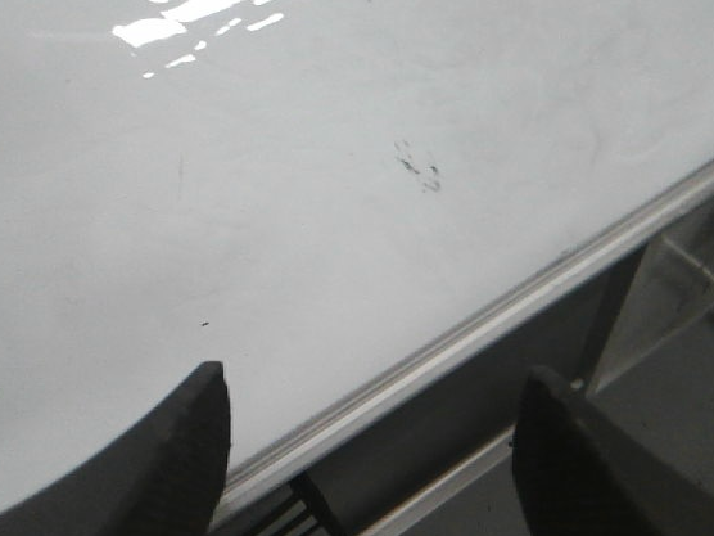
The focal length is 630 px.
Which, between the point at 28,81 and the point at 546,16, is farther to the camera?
the point at 546,16

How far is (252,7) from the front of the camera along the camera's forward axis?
0.23 m

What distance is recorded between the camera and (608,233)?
330 millimetres

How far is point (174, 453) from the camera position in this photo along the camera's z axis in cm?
8.8

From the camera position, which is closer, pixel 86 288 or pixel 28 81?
pixel 28 81

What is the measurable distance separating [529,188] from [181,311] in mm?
171

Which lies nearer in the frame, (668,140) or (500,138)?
(500,138)

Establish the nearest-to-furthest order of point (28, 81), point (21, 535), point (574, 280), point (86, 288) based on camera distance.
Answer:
point (21, 535)
point (28, 81)
point (86, 288)
point (574, 280)

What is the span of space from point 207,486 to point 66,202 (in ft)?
0.53

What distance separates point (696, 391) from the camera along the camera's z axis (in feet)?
3.69

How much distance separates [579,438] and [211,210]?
0.19 m

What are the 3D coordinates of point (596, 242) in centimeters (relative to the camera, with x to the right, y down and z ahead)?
(12.5, -1.3, 32.9)

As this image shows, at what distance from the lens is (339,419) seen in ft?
0.99

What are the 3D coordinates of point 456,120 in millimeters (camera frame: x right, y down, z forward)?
(45, -66, 280)

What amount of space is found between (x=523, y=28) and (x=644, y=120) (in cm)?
8.9

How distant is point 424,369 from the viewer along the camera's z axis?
311mm

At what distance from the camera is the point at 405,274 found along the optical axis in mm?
295

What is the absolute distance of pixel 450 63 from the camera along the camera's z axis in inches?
10.63

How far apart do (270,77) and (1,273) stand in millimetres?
120

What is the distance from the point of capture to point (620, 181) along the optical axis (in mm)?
324

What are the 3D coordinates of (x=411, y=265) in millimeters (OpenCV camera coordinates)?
(26, -1, 295)

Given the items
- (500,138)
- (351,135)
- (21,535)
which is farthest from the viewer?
(500,138)

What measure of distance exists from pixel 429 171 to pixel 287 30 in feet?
0.29
